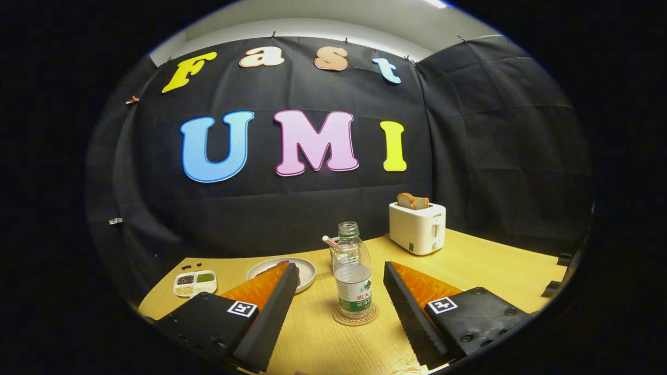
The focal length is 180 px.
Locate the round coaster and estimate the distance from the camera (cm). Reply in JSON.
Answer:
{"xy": [356, 322], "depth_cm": 22.1}

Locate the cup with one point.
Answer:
[334,250]

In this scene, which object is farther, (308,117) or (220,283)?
(308,117)

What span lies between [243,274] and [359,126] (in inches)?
31.60

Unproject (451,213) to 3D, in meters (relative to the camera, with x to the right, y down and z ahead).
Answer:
(0.723, 0.181, 0.905)

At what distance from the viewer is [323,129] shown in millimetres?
689

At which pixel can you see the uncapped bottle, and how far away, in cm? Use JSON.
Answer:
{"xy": [353, 275], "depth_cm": 23.0}

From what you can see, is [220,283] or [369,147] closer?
[220,283]

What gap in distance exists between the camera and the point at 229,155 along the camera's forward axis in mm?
555

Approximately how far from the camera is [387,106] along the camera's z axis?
829 millimetres

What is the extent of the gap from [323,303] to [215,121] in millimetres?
757

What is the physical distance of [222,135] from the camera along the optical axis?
0.542 meters

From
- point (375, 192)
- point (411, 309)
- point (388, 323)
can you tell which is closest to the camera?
point (411, 309)

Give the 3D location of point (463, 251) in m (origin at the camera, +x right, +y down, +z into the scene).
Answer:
(0.422, 0.237, 0.424)

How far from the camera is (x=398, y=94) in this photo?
0.872 metres

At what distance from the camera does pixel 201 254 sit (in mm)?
511

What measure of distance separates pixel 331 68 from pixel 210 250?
1106mm

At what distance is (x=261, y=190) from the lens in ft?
1.966

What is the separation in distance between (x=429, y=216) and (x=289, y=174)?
1.645 ft

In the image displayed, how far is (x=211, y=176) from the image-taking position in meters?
0.528
